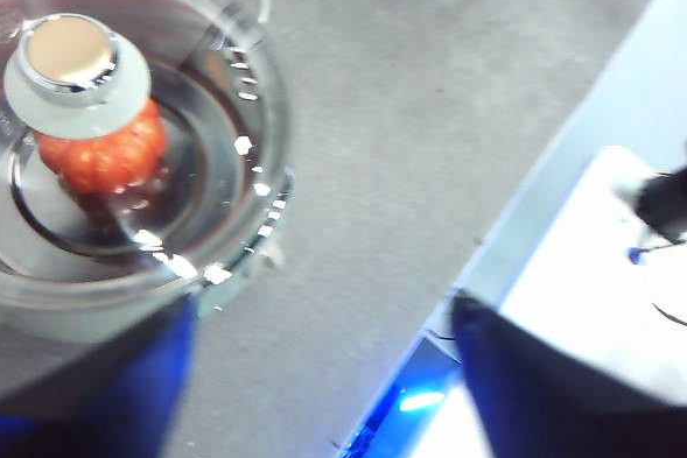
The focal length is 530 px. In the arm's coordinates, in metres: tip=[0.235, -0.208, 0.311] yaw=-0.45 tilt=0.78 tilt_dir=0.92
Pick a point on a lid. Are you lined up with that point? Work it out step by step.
Lid: pixel (208, 96)
Going straight down, the gripper lands at: (247, 389)
Error right in the picture ≈ -0.046 m
Error up in the picture ≈ 0.219 m
Picture right, in the arm's axes = (cos(yaw), sin(yaw)) = (cos(-0.45), sin(-0.45)) = (0.900, -0.435)
Picture up, in the arm's axes = (-sin(yaw), cos(yaw)) = (0.435, 0.900)
Move = error right * picture right + error up * picture up = -0.046 * (0.900, -0.435) + 0.219 * (0.435, 0.900) = (0.054, 0.217) m
Goal = tip + move = (0.235, -0.208) + (0.054, 0.217) = (0.289, 0.009) m
Distance to move = sqrt(0.054^2 + 0.217^2) = 0.224 m
Lined up (within 0.02 m)? 0.224 >= 0.02, so no
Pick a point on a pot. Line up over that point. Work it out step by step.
Pot: pixel (57, 316)
Going straight down, the gripper lands at: (247, 389)
Error right in the picture ≈ -0.111 m
Error up in the picture ≈ 0.029 m
Picture right, in the arm's axes = (cos(yaw), sin(yaw)) = (cos(-0.45), sin(-0.45)) = (0.900, -0.435)
Picture up, in the arm's axes = (-sin(yaw), cos(yaw)) = (0.435, 0.900)
Move = error right * picture right + error up * picture up = -0.111 * (0.900, -0.435) + 0.029 * (0.435, 0.900) = (-0.087, 0.074) m
Goal = tip + move = (0.235, -0.208) + (-0.087, 0.074) = (0.148, -0.134) m
Distance to move = sqrt((-0.087)^2 + 0.074^2) = 0.114 m
Lined up before moving (within 0.02 m)? 0.114 >= 0.02, so no
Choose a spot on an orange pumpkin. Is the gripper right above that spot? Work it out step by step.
Orange pumpkin: pixel (104, 159)
Going straight down, the gripper lands at: (247, 389)
Error right in the picture ≈ -0.106 m
Error up in the picture ≈ 0.137 m
Picture right, in the arm's axes = (cos(yaw), sin(yaw)) = (cos(-0.45), sin(-0.45)) = (0.900, -0.435)
Picture up, in the arm's axes = (-sin(yaw), cos(yaw)) = (0.435, 0.900)
Move = error right * picture right + error up * picture up = -0.106 * (0.900, -0.435) + 0.137 * (0.435, 0.900) = (-0.036, 0.169) m
Goal = tip + move = (0.235, -0.208) + (-0.036, 0.169) = (0.199, -0.039) m
Distance to move = sqrt((-0.036)^2 + 0.169^2) = 0.173 m
Lined up (within 0.02 m)? 0.173 >= 0.02, so no
